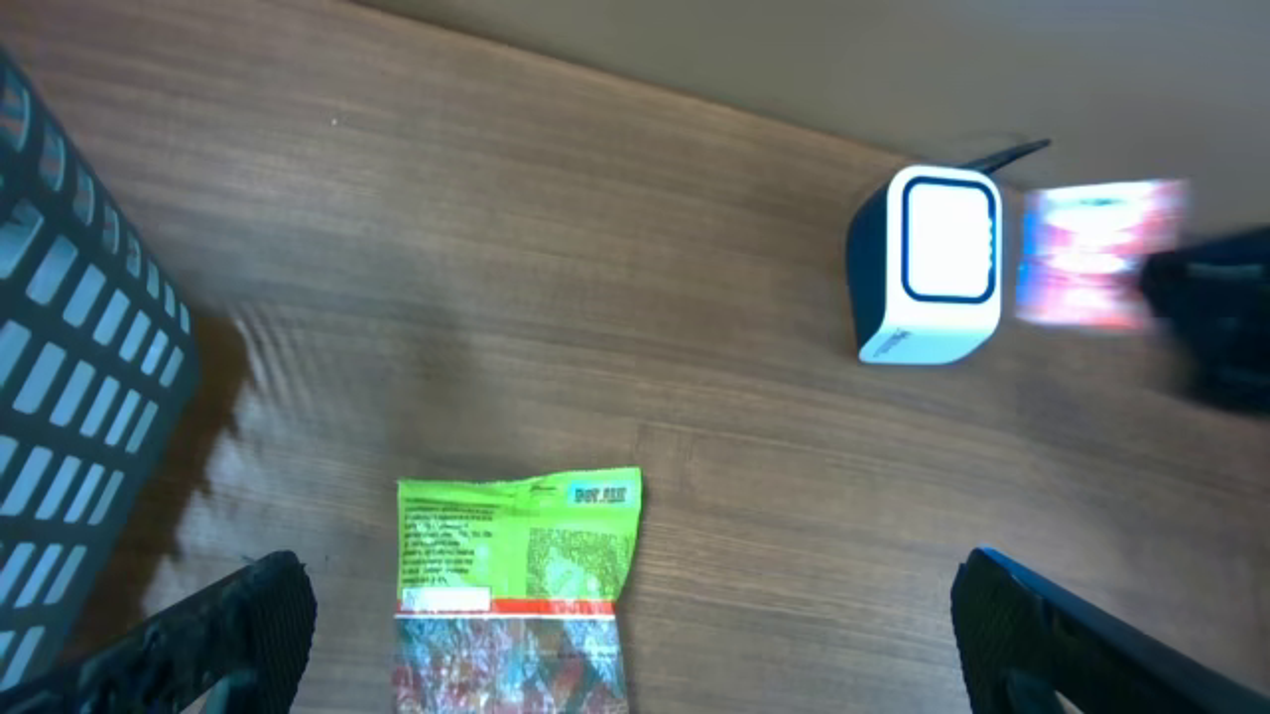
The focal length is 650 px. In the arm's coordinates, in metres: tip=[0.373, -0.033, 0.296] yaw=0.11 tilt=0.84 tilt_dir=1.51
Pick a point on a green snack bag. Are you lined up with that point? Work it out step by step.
Green snack bag: pixel (518, 546)
Spot straight below the gripper: (534, 601)
Offset right in the picture ≈ -0.011 m
Offset up in the picture ≈ 0.028 m
Picture right, in the arm's axes = (cos(yaw), sin(yaw)) = (cos(0.11), sin(0.11)) = (0.994, 0.110)
Picture up, in the arm's axes = (-sin(yaw), cos(yaw)) = (-0.110, 0.994)
Move = offset right × picture right + offset up × picture up = -0.011 × (0.994, 0.110) + 0.028 × (-0.110, 0.994) = (-0.014, 0.027) m
Target = tip + move = (0.373, -0.033) + (-0.014, 0.027) = (0.359, -0.006) m
Length of the move = √((-0.014)² + 0.027²) = 0.030 m
Lined up (within 0.02 m)? 0.030 ≥ 0.02, so no
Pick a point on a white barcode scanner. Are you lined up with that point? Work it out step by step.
White barcode scanner: pixel (923, 237)
Spot straight below the gripper: (534, 601)
Offset right in the picture ≈ 0.240 m
Offset up in the picture ≈ 0.228 m
Picture right, in the arm's axes = (cos(yaw), sin(yaw)) = (cos(0.11), sin(0.11)) = (0.994, 0.110)
Picture up, in the arm's axes = (-sin(yaw), cos(yaw)) = (-0.110, 0.994)
Move = offset right × picture right + offset up × picture up = 0.240 × (0.994, 0.110) + 0.228 × (-0.110, 0.994) = (0.213, 0.253) m
Target = tip + move = (0.373, -0.033) + (0.213, 0.253) = (0.586, 0.220) m
Length of the move = √(0.213² + 0.253²) = 0.331 m
Lined up (within 0.02 m)? 0.331 ≥ 0.02, so no
